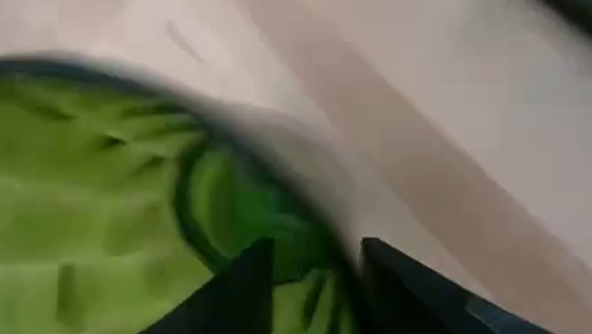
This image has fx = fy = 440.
true distance point (371, 282) to point (533, 279) (mm): 79
nearer to lens (point (336, 6) / point (533, 279)): point (533, 279)
depth reading for point (338, 35) (mm): 164
more remote of point (371, 282) and point (573, 285): point (573, 285)
closest between point (153, 89) and point (354, 267): point (354, 267)
Euclidean distance point (153, 89) to point (338, 35) (mm): 81
